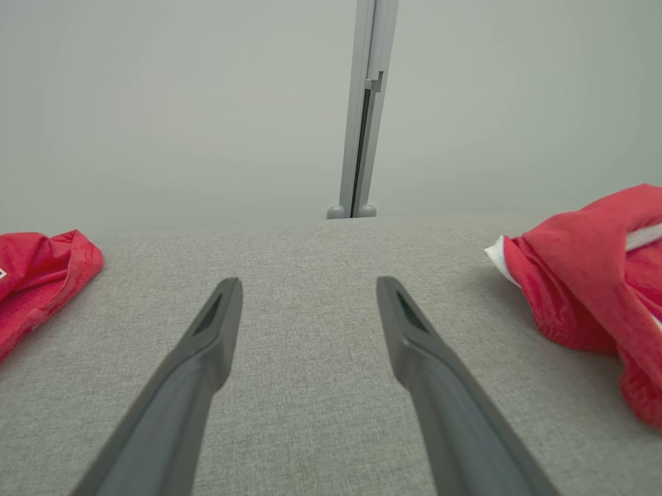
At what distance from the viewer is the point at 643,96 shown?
77.8 centimetres

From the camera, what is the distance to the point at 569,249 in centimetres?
20.7

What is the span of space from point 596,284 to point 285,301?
0.648 ft

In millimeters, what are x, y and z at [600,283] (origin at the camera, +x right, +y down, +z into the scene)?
(148, 20, 186)

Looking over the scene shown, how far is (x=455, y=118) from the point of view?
70.9cm

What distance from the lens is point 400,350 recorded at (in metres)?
0.08

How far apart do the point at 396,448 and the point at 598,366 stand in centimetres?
15.3

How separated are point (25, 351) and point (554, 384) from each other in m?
0.34

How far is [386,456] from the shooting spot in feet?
0.54

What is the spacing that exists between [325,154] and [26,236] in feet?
1.72

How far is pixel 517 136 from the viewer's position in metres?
0.76

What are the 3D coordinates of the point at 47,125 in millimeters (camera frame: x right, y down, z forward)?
(-481, -209, 548)

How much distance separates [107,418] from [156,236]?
223 mm

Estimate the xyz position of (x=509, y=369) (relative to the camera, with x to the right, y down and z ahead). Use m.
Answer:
(0.114, 0.078, 0.214)

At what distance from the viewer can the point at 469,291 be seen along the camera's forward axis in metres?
0.28

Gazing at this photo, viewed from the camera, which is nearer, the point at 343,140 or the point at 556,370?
the point at 556,370

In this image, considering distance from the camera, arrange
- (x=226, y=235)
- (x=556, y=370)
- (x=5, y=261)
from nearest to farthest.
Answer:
1. (x=556, y=370)
2. (x=5, y=261)
3. (x=226, y=235)

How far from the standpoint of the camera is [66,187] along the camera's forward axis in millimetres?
604

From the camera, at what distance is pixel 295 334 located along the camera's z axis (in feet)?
0.75

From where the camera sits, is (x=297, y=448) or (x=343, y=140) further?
(x=343, y=140)

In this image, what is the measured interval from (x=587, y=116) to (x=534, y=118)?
0.468 feet

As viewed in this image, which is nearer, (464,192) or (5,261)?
(5,261)

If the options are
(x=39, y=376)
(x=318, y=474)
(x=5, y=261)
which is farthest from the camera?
(x=5, y=261)
